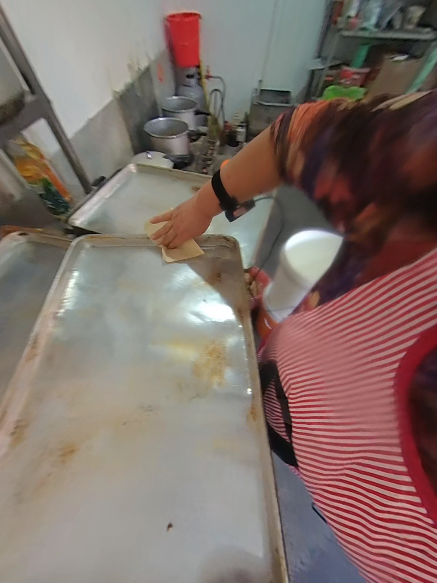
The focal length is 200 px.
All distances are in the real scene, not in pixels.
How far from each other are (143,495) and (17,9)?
2212 millimetres

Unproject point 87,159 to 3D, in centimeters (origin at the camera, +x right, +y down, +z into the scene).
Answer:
(-80.0, -80.5, 120.1)

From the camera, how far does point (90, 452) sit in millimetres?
288

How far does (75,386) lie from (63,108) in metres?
2.229

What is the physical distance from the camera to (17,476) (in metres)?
0.275

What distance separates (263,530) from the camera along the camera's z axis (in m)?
0.259

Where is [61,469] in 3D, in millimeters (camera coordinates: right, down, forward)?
(-228, 257, 278)

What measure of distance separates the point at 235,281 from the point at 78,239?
388mm

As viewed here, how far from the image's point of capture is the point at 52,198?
67.9cm

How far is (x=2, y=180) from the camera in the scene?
744mm

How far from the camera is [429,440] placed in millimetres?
144

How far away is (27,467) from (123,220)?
2.108 ft

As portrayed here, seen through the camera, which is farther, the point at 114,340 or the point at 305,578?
the point at 305,578

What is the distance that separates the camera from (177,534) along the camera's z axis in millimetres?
254

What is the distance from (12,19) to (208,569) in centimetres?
234.7

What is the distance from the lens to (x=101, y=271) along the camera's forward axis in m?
0.455

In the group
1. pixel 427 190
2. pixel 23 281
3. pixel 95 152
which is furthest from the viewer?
pixel 95 152

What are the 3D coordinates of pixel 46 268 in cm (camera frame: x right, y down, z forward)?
(-44.3, -6.1, 50.0)

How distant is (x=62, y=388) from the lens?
33.6 centimetres

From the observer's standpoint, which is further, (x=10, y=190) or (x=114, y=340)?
(x=10, y=190)

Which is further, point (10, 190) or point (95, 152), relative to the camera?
point (95, 152)

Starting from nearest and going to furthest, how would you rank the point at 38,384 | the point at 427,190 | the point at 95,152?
the point at 427,190
the point at 38,384
the point at 95,152

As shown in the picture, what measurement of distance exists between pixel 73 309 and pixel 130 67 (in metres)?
2.074
